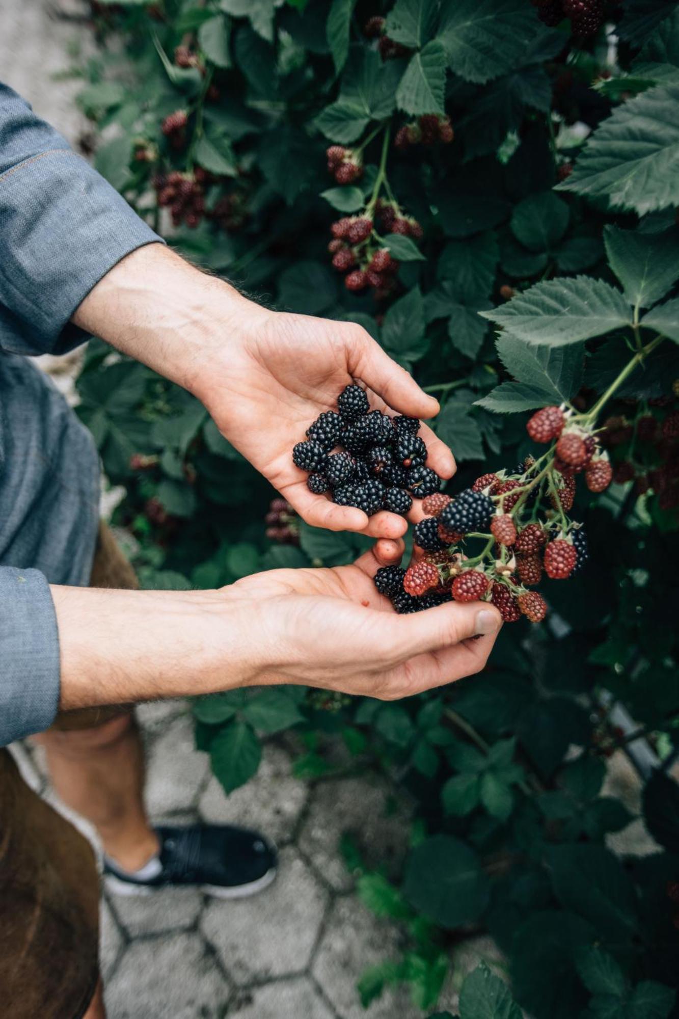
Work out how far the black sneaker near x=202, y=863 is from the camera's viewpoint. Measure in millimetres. Around 1262 millimetres.
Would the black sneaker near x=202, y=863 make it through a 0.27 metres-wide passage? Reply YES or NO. YES
